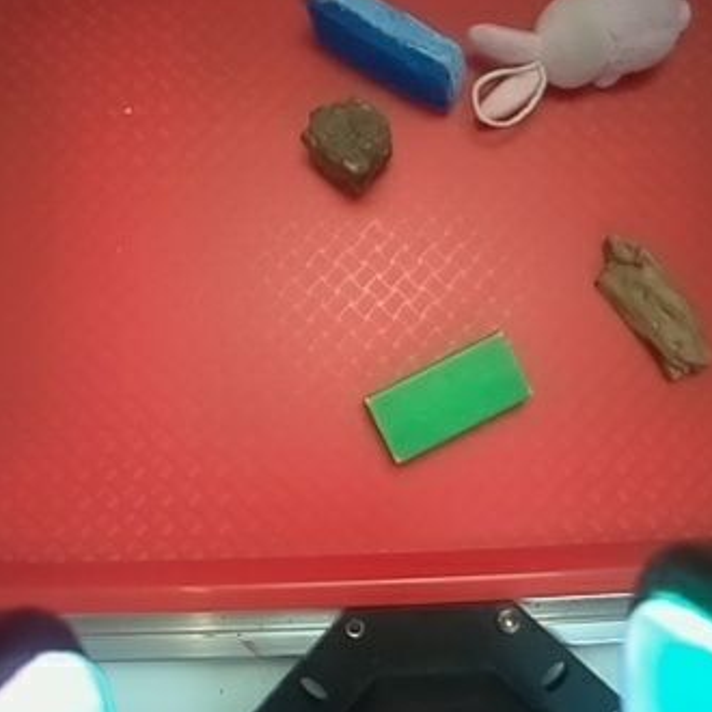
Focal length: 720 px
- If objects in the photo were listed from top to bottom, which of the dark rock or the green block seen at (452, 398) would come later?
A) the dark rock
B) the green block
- B
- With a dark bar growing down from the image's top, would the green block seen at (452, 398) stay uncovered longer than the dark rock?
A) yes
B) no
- A
